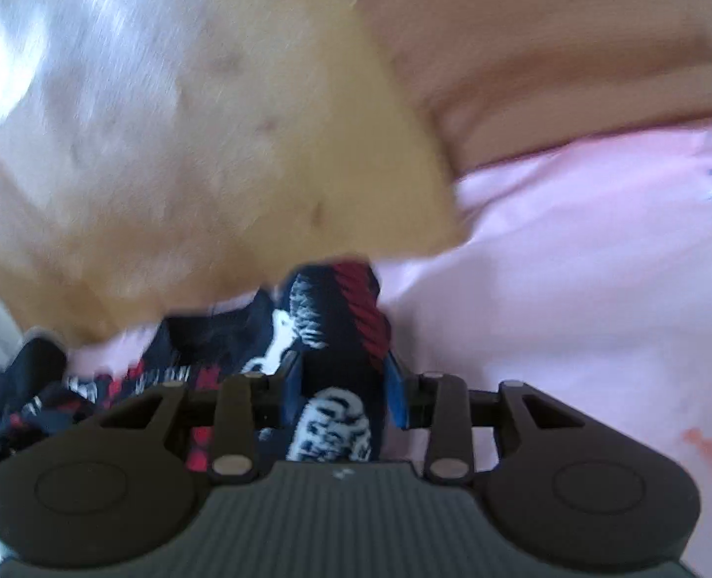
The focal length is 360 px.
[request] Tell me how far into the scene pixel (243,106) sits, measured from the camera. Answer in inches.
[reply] 9.0 inches
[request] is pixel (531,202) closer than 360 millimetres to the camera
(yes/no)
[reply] yes
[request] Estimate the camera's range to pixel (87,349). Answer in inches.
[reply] 16.6 inches
